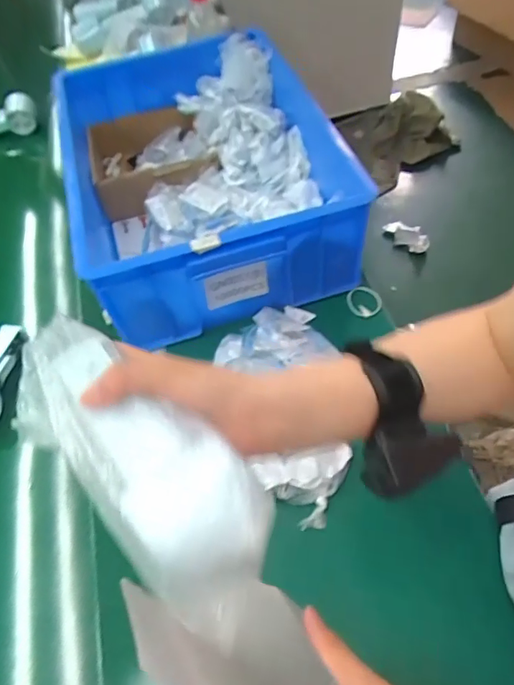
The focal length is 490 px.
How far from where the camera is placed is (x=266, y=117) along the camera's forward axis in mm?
723

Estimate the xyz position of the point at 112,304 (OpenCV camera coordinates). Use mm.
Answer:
(-169, -45, 577)

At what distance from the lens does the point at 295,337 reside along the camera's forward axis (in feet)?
2.00

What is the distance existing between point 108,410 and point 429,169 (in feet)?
6.56

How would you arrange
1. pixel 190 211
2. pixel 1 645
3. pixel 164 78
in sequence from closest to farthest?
pixel 190 211, pixel 164 78, pixel 1 645

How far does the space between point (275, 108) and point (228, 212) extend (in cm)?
17.8

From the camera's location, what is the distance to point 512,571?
1.389 feet

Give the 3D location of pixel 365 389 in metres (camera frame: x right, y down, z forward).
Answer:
(0.067, 0.029, 0.308)

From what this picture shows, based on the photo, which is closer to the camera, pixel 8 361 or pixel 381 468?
pixel 381 468

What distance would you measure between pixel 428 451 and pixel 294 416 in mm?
94

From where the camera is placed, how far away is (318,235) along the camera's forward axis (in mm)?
578

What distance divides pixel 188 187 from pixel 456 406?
20.59 inches

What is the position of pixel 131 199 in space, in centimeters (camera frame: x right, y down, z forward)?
(-19.0, -21.5, 74.6)

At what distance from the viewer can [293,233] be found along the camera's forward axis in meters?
0.56

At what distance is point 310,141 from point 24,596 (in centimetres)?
89.9

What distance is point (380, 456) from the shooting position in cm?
29.8

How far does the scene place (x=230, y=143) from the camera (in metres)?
0.73

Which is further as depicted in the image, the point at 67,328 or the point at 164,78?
the point at 164,78

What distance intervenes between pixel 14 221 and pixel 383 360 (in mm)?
1225

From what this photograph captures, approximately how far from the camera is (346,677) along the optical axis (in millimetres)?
282

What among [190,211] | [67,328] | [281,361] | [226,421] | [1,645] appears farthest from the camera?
[1,645]

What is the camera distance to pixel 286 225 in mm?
532

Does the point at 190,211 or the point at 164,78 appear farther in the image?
the point at 164,78
